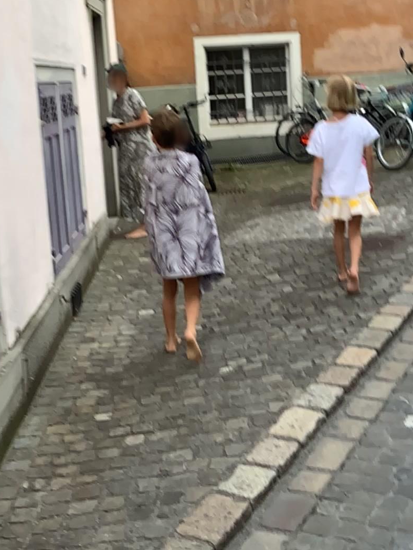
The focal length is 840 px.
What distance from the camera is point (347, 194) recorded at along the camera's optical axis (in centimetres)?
492

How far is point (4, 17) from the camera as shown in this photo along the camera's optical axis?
3.87 m

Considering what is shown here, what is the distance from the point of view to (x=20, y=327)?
396 centimetres

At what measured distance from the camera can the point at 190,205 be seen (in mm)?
4038

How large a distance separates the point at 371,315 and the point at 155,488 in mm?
1891

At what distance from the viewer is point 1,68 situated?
12.3 ft

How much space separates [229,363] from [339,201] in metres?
1.38

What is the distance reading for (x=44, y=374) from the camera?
13.9 feet

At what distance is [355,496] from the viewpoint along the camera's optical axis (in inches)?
111

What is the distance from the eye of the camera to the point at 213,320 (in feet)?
15.8

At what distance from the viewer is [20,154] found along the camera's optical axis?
4.14 m

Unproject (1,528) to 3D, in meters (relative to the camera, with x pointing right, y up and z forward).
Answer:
(-0.66, -0.81, 2.83)

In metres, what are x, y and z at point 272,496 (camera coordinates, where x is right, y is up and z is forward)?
(0.22, -0.73, 2.88)

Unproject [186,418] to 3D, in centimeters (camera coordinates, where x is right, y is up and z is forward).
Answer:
(-8, -58, 351)
